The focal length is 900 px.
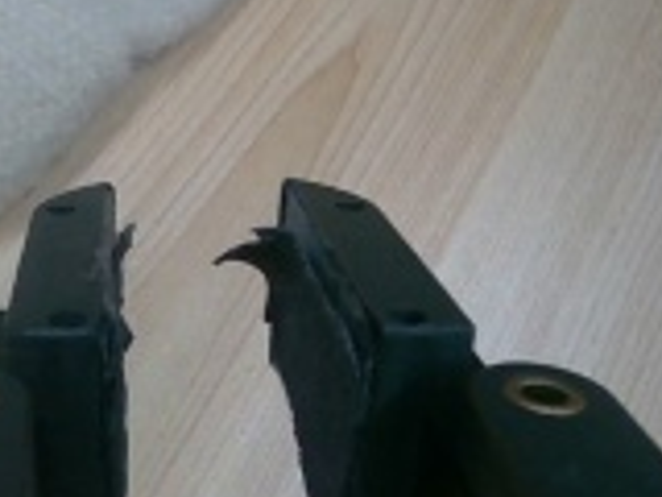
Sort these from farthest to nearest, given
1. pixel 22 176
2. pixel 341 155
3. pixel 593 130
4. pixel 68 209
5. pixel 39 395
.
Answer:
pixel 593 130, pixel 341 155, pixel 22 176, pixel 68 209, pixel 39 395

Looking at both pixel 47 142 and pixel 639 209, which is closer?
pixel 47 142

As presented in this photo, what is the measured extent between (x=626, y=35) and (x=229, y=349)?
128 millimetres

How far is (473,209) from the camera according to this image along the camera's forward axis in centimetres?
20.6

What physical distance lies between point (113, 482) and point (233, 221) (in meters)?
0.110

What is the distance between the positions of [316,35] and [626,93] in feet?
0.245

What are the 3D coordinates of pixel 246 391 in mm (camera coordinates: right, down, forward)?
(-17, 28, 176)

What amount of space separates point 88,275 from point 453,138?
0.450ft

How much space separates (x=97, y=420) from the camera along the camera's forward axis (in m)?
0.079

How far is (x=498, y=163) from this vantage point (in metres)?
0.212

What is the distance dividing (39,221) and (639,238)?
0.505 ft

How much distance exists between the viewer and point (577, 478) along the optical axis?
7.1 centimetres

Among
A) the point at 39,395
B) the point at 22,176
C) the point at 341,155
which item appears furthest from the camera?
the point at 341,155

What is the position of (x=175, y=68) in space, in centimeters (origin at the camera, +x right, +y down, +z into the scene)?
(-3.4, -4.0, 19.7)

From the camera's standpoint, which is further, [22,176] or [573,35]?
[573,35]

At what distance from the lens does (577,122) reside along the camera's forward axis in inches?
8.75

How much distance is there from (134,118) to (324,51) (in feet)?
0.156

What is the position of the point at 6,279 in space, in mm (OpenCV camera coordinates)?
(-64, 6, 168)

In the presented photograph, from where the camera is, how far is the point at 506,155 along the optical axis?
0.701ft

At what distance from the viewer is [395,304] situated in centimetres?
8.5

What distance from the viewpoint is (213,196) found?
18.8 cm

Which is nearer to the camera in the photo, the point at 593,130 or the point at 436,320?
the point at 436,320

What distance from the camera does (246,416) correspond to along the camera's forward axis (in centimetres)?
17.5
